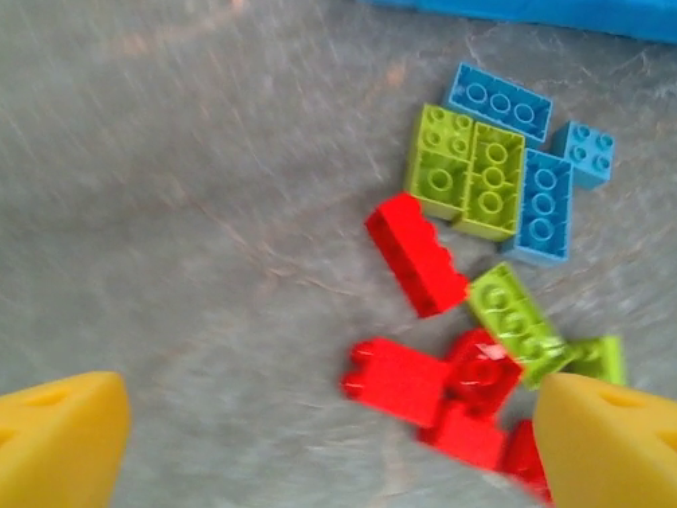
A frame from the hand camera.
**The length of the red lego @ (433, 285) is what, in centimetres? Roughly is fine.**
approx. 6 cm

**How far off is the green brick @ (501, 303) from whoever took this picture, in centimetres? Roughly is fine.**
approx. 30 cm

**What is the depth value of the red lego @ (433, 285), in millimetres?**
approx. 268 mm

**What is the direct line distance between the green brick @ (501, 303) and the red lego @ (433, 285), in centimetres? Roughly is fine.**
approx. 5 cm

